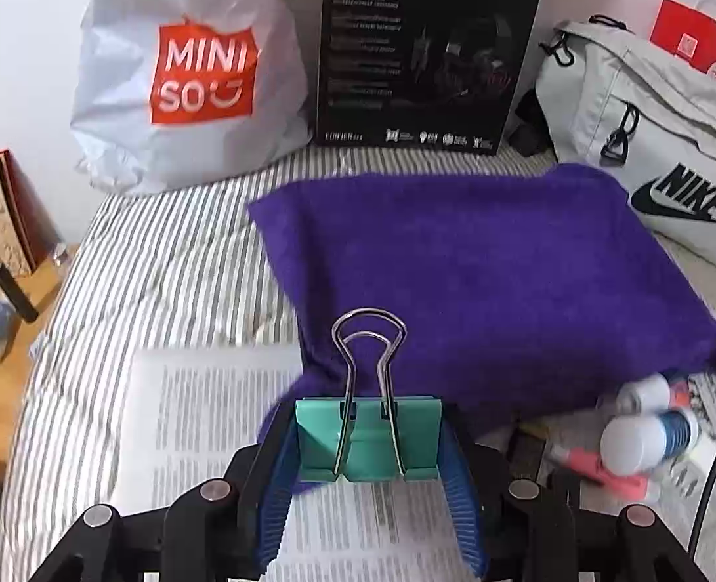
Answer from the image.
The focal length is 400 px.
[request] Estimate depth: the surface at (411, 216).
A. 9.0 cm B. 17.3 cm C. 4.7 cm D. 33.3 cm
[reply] D
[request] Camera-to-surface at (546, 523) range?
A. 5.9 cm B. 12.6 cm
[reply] A
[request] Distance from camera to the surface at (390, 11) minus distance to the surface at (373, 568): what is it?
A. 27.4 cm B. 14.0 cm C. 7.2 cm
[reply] B
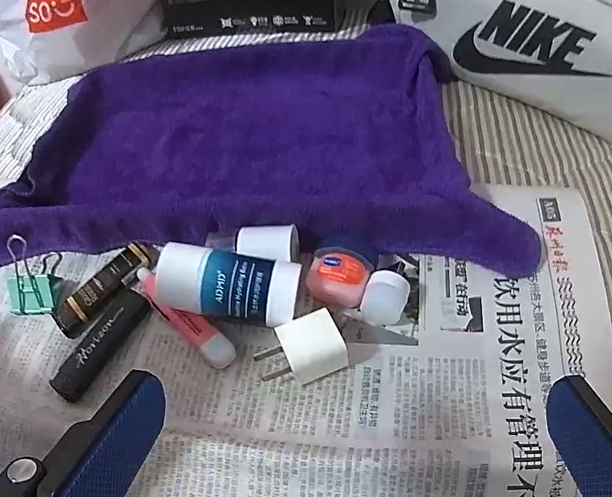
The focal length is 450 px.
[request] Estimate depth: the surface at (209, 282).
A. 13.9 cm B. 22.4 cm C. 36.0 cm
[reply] B
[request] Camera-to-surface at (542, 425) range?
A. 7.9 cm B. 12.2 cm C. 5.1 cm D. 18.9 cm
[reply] D
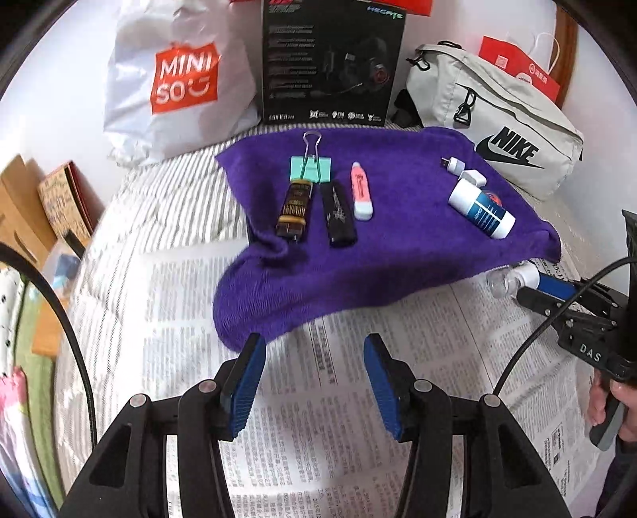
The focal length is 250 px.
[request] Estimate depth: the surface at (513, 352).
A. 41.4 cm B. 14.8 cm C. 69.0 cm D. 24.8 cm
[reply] B
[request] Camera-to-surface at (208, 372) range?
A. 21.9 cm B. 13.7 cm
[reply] B
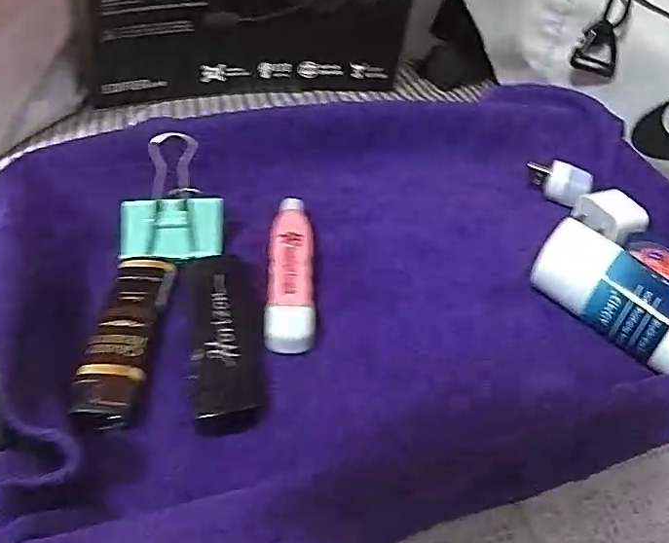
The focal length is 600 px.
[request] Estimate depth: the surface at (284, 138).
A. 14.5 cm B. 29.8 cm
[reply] B
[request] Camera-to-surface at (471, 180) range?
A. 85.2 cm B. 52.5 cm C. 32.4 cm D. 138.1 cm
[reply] C
